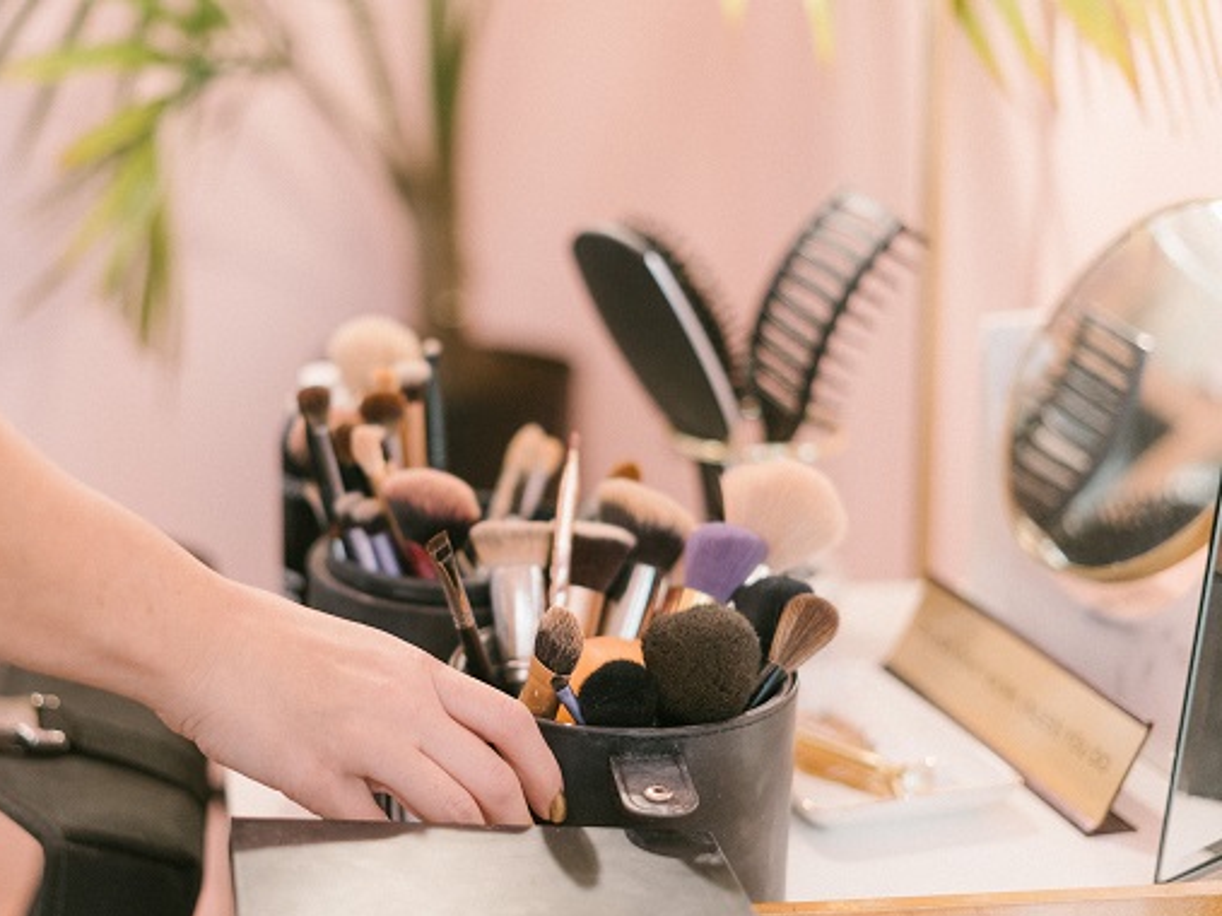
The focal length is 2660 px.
- How far away does the makeup brush located at (565, 526) sit from the point where this was shot? Answer in m. Answer in JSON.
- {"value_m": 0.929}
